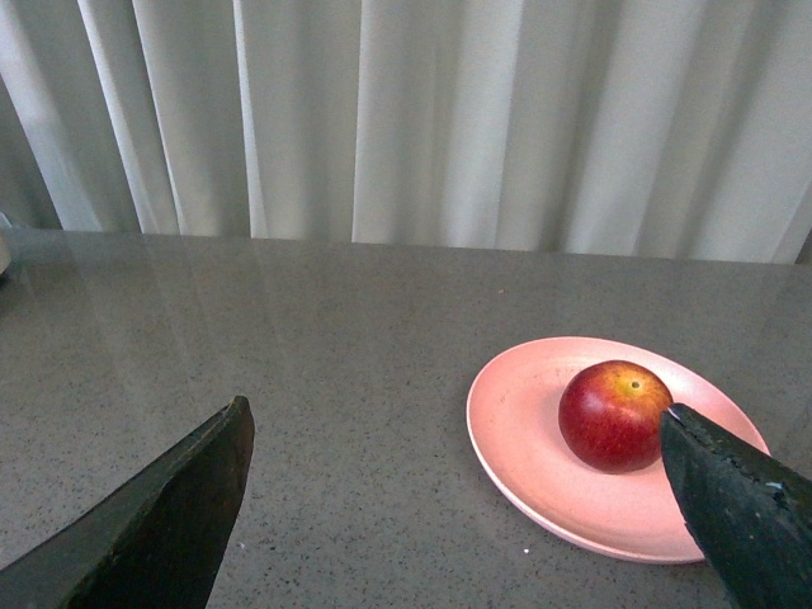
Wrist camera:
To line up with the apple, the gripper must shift right.
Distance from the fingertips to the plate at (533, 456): 32 centimetres.
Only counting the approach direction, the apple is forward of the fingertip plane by 19 centimetres.
